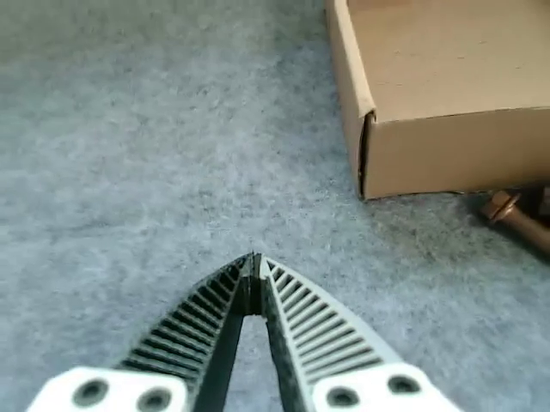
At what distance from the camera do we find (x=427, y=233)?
0.631 feet

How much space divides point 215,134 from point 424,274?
5.86 inches

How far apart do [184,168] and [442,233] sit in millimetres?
150

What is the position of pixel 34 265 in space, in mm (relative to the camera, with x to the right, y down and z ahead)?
(-136, 34, 221)

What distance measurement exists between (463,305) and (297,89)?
6.41 inches

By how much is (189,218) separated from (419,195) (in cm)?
12.6

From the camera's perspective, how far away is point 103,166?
251 millimetres

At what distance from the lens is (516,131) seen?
0.16 m

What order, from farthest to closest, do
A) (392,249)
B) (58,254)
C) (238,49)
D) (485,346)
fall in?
(238,49) > (58,254) > (392,249) > (485,346)

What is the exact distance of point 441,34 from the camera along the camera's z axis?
252mm

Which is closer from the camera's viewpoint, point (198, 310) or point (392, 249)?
point (198, 310)

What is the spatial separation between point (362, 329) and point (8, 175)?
26.7cm

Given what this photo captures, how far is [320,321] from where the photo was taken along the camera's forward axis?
3.78 inches

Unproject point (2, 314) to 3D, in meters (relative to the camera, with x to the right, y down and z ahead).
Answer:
(-0.147, 0.059, 0.208)

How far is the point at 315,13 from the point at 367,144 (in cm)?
17.5

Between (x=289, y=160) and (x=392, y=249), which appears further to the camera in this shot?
(x=289, y=160)

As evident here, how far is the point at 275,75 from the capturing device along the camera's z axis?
0.27 metres

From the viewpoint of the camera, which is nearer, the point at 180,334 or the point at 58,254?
the point at 180,334

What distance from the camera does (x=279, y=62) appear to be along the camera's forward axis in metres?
0.27

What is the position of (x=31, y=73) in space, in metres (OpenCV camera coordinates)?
(-0.198, -0.107, 0.315)

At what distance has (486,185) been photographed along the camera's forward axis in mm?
196

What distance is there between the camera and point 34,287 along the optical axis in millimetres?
213

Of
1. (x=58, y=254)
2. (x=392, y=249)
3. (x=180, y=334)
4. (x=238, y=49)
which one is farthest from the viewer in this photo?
(x=238, y=49)
